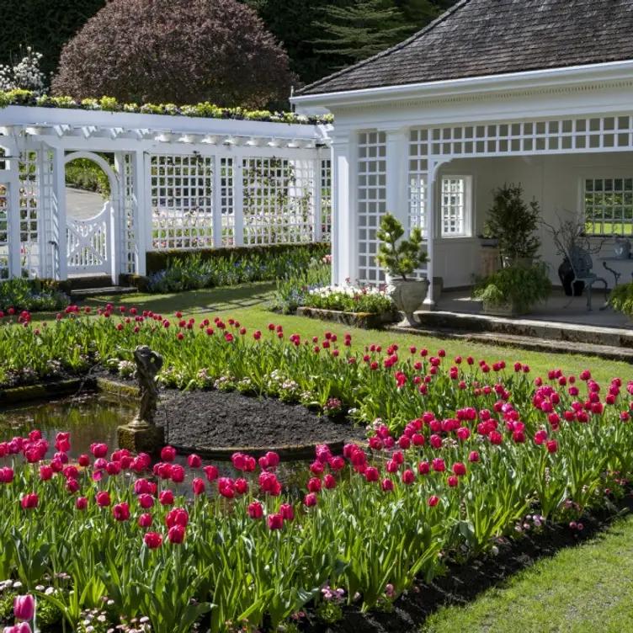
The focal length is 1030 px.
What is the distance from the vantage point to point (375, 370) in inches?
341

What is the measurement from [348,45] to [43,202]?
2615 cm

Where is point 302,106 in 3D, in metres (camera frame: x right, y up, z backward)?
(-0.21, 3.21, -15.72)

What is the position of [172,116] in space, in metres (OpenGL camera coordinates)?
(-2.79, 3.88, -20.00)

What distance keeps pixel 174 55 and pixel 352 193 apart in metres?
20.4

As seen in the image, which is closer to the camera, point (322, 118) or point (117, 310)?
point (117, 310)

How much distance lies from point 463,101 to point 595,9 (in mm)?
2015

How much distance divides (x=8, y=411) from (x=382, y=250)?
18.8 ft

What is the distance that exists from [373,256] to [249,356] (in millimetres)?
5660

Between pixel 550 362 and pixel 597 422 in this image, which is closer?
pixel 597 422

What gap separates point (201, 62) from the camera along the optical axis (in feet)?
112

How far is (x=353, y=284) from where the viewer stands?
50.5ft

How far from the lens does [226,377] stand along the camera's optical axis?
9.84m

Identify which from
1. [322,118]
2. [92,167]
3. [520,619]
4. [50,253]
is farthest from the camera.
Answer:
[92,167]

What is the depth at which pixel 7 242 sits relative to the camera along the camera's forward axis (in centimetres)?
1731

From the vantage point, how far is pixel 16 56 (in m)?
37.1

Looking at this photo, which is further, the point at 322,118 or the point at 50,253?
the point at 322,118

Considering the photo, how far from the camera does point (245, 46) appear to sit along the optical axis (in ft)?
115

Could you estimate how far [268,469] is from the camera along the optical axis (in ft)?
17.8

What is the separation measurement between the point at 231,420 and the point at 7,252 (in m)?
10.3

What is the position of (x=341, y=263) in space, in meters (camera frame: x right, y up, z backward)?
(0.38, 0.80, -15.60)

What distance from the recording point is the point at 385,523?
4.95 m

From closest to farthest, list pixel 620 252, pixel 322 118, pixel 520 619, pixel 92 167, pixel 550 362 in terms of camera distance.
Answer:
pixel 520 619 → pixel 550 362 → pixel 620 252 → pixel 322 118 → pixel 92 167
